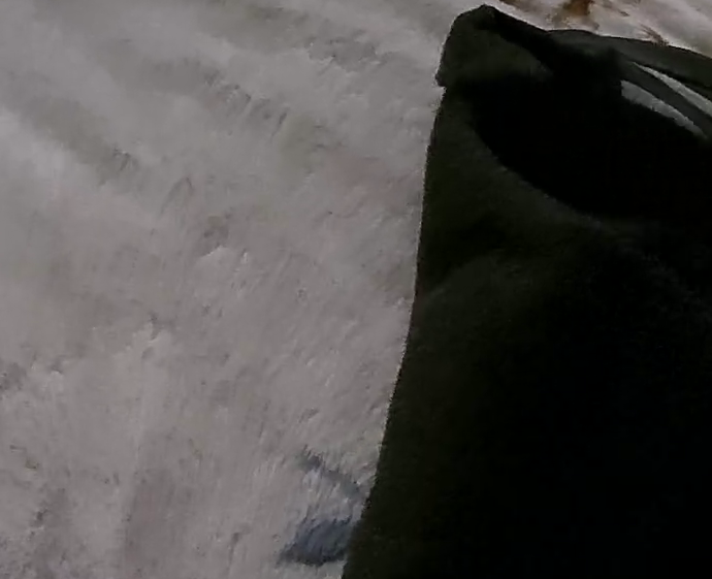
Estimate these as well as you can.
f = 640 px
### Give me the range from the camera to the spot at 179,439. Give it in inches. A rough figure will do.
5 in

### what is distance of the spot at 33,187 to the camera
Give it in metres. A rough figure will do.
0.14 m

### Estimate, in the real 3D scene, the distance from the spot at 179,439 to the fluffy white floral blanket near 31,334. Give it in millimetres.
42 mm

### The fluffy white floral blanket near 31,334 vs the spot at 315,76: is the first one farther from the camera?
no

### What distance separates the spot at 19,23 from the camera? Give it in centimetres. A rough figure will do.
18 cm

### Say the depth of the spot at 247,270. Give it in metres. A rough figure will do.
0.14 m

